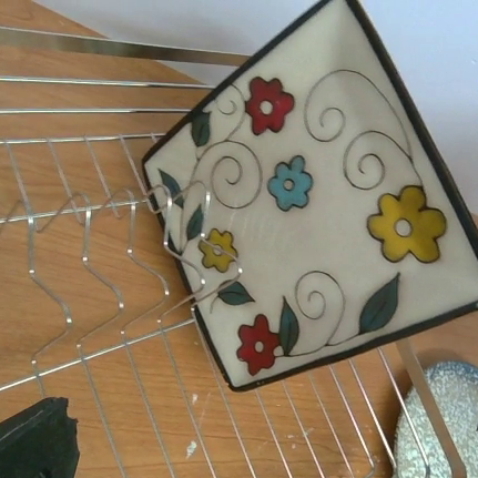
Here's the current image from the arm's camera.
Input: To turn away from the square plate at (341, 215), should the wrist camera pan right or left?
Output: left
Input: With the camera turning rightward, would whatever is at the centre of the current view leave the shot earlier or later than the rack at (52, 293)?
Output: later
